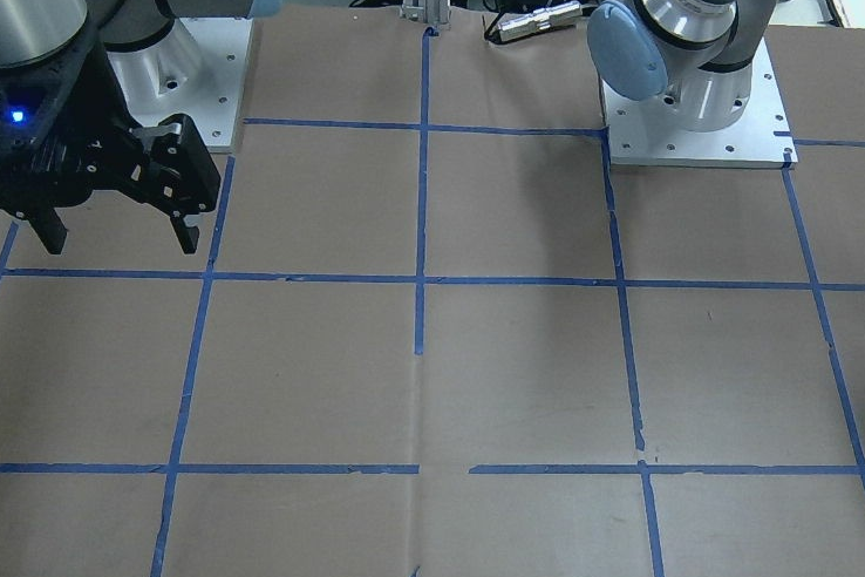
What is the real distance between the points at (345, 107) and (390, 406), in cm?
44.9
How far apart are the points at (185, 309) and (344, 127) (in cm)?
33.1
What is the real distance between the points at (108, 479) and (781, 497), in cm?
69.6
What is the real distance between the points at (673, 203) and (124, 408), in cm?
69.5
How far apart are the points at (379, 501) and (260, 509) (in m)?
0.12
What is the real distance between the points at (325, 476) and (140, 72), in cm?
58.1
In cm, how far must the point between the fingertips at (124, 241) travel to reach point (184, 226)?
5.4
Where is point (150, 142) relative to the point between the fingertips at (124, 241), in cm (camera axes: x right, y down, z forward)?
5.0, -4.9, -7.9
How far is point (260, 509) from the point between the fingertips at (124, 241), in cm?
35.2
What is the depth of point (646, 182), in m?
1.06
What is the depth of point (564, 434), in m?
0.88
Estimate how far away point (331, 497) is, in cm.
83.3
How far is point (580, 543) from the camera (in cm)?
82.3
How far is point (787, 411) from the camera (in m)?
0.91
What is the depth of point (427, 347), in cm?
92.7
